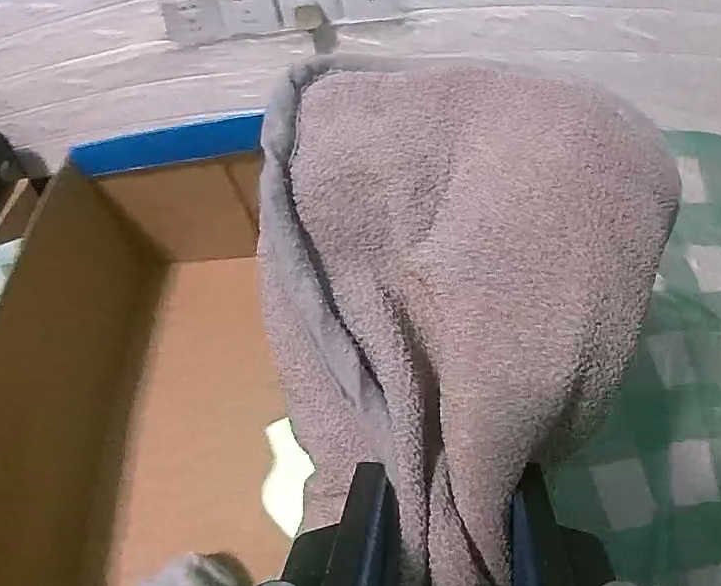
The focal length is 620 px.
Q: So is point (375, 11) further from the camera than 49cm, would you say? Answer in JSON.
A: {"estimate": true}
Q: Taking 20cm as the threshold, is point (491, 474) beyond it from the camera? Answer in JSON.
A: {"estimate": false}
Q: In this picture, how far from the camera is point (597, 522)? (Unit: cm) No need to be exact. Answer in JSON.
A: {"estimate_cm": 26}
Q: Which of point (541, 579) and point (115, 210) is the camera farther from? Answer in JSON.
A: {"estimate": "point (115, 210)"}
